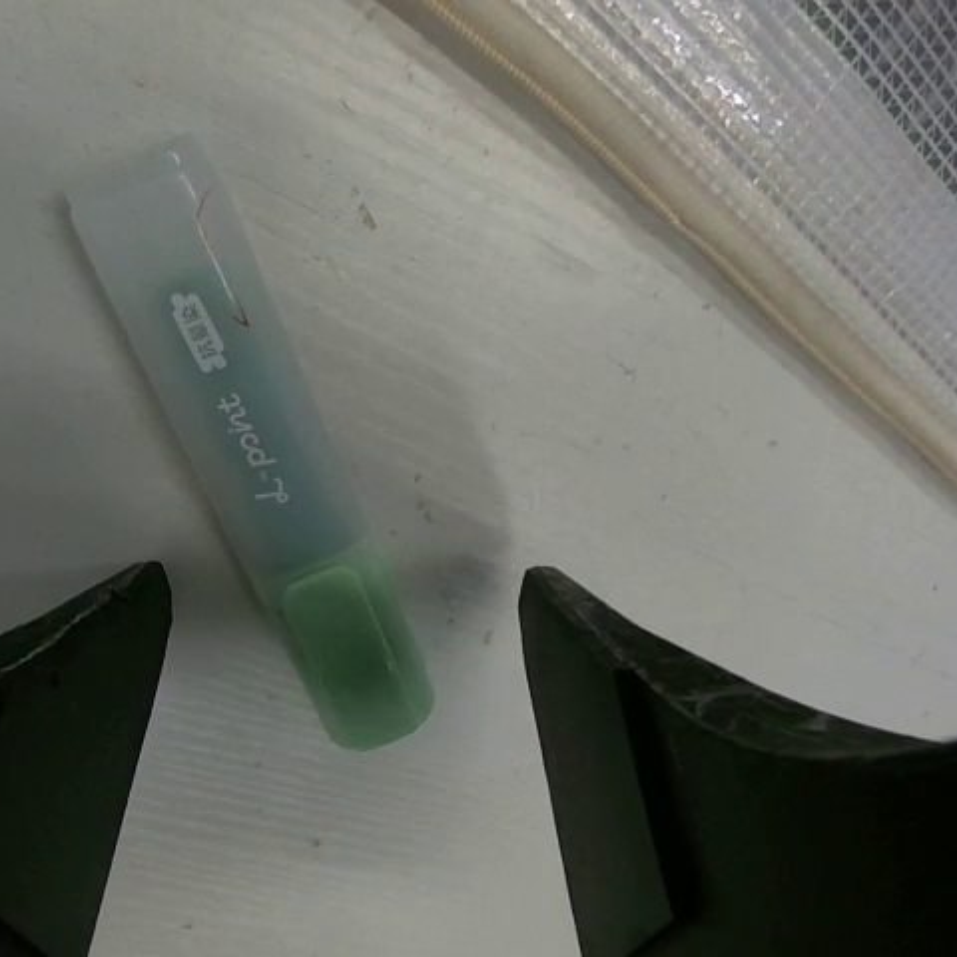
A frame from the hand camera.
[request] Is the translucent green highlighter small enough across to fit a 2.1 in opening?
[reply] Yes
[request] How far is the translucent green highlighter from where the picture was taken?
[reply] Around 5.0 in
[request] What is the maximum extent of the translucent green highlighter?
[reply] Around 4.5 in
